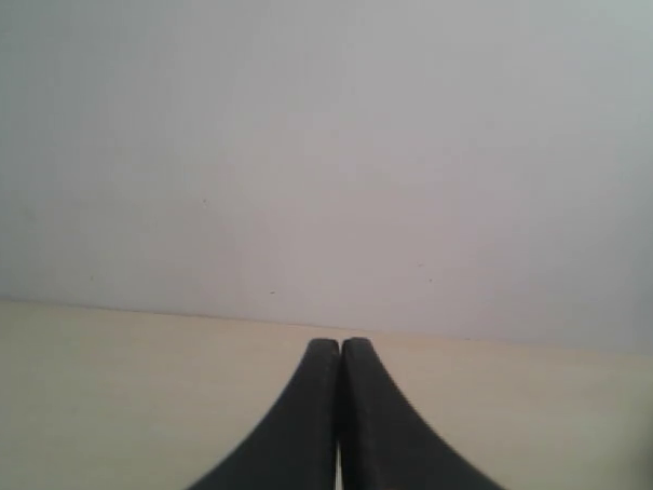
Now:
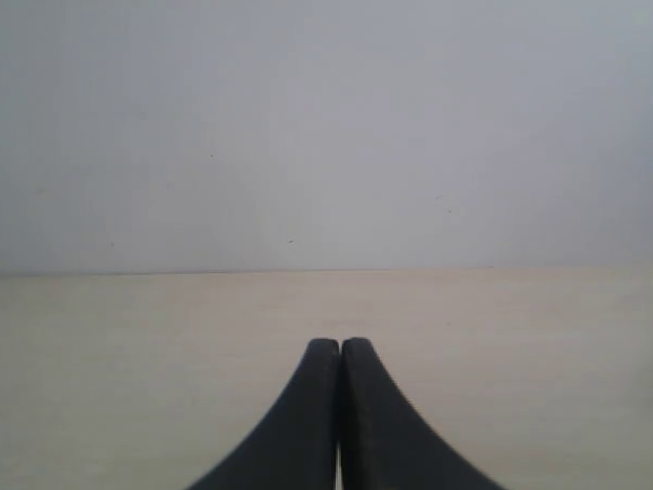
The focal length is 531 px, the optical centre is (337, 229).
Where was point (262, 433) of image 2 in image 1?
on the gripper
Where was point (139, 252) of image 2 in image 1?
[119, 287]
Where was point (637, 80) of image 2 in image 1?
[618, 176]
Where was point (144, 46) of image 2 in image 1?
[154, 91]
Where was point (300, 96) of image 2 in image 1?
[299, 154]
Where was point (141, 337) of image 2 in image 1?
[111, 377]
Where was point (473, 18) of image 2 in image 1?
[470, 102]
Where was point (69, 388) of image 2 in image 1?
[31, 423]
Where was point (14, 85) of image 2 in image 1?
[20, 112]
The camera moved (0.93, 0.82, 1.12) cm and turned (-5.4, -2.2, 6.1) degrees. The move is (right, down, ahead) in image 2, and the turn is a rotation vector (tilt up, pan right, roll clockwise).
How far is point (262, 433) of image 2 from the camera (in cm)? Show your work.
In image 1: it moves with the camera, so can't triangulate
Estimated depth ≈ 7.9 cm
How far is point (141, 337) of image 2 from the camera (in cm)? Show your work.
In image 1: (111, 377)
Lens distortion: small
With the camera's turn undone = (111, 377) rotated by (5.4, 2.2, -6.1) degrees = (153, 344)
Parallax in x = 153 - 141 = 12 px
Pixels from centre = 153 - 337 = -184 px
Depth = (focal length * move right - pixels from centre * move ahead) / parallax = (531 * 0.93 - (-184) * 1.12) / 12 = (493.83 - (-206.08)) / 12 = 699.91 / 12 = 58.3 cm
